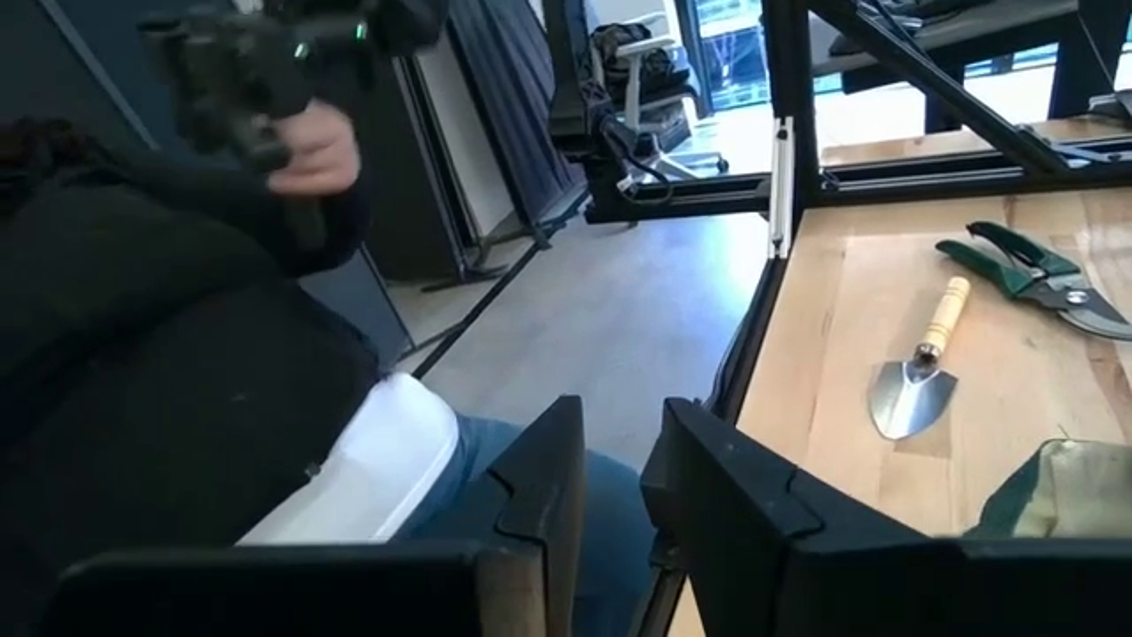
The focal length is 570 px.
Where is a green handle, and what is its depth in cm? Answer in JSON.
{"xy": [1012, 280], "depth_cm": 44.3}
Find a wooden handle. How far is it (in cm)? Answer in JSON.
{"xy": [948, 308], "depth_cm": 43.6}
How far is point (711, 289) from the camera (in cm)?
217.6
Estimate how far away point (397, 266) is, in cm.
307.3
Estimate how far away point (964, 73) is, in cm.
86.1
